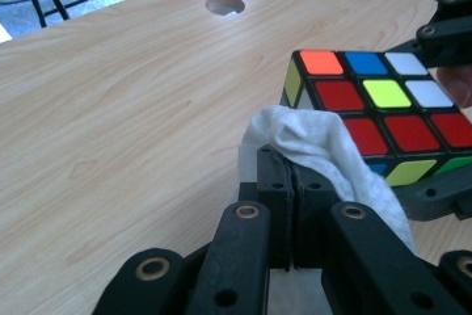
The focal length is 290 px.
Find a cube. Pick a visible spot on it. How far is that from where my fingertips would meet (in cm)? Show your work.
Where the fingertips would meet: at (281, 176), depth ~ 11.4 cm
Cube: at (417, 139), depth ~ 9.1 cm
Ahead = object depth - fingertip depth = 9.1 - 11.4 = -2.3 cm
Right of the fingertips ~ 4.2 cm
Down from the fingertips ~ -1.3 cm
Total distance = sqrt(ahead**2 + right**2 + down**2) = sqrt((-2.3)**2 + 4.2**2 + (-1.3)**2) = 5.0 cm
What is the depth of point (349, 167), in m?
0.079
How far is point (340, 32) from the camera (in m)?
0.341
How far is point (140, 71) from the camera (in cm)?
27.5
